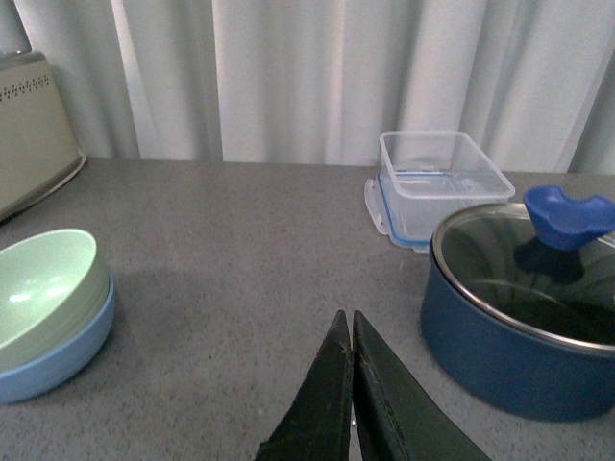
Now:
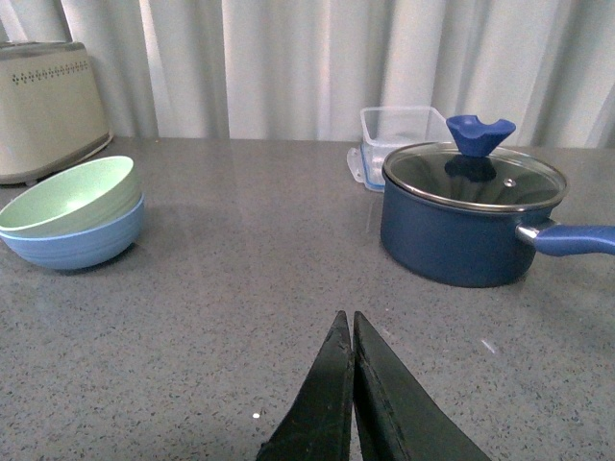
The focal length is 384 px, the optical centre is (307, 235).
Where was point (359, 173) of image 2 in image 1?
[382, 220]
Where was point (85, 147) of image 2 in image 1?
[52, 178]
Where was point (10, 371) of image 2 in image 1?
out of view
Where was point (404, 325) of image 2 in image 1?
out of view
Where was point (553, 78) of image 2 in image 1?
[602, 95]
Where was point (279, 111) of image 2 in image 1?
[280, 130]
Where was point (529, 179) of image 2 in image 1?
out of view
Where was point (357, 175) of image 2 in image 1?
[380, 223]
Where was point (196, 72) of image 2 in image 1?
[182, 85]
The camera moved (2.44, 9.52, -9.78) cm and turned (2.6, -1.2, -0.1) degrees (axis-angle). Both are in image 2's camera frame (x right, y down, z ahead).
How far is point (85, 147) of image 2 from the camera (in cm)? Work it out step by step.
Match in image 1: (52, 178)
Lens distortion: small
With the camera's turn undone = (52, 178) rotated by (-2.6, 1.2, 0.1) degrees = (65, 196)
Disparity in y = 196 − 147 = 49 px
Pixels from centre = 196 − 235 = -39 px
Depth = (focal length × move down − pixels from centre × move ahead) / disparity = (384 × 9.52 − (-39) × (-9.78)) / 49 = (3655.68 − 381.42) / 49 = 3274.26 / 49 = 66.8 cm
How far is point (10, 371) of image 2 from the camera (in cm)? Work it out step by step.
Match in image 1: out of view, so can't triangulate
Estimated depth ≈ 27.4 cm
